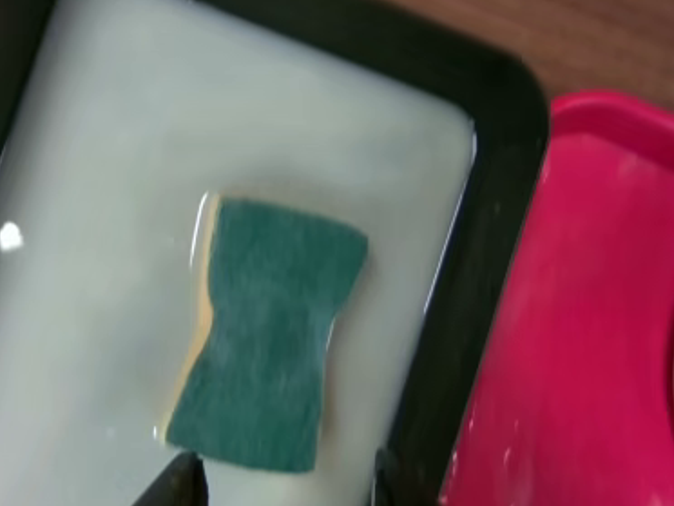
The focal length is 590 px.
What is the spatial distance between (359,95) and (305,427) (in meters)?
0.128

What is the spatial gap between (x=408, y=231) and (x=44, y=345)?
0.145m

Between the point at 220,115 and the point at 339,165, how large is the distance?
5.0cm

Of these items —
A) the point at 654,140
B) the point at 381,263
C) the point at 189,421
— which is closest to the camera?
the point at 189,421

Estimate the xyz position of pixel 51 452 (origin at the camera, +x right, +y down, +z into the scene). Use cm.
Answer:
(-10.5, 7.3, 20.5)

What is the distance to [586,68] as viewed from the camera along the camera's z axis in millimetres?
263

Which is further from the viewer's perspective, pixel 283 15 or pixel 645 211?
pixel 645 211

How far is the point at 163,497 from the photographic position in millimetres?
74

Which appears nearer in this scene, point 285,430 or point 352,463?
point 285,430

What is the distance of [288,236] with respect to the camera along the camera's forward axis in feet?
0.654

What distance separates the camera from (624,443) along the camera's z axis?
26.1 cm

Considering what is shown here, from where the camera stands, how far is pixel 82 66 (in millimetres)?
211

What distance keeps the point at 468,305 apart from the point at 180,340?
10.7 cm

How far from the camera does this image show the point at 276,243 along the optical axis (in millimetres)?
198

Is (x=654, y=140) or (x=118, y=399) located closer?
(x=118, y=399)

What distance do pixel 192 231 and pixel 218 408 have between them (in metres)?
0.067

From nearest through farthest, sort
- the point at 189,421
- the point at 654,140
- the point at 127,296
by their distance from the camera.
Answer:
the point at 189,421 → the point at 127,296 → the point at 654,140

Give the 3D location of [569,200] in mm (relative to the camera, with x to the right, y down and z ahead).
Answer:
(97, -22, 256)

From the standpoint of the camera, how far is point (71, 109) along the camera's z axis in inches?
8.24

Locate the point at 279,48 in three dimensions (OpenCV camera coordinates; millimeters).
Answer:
(-23, -79, 228)

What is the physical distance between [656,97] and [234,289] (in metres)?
0.206

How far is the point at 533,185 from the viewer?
0.207 meters

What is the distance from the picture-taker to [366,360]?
23.2 centimetres
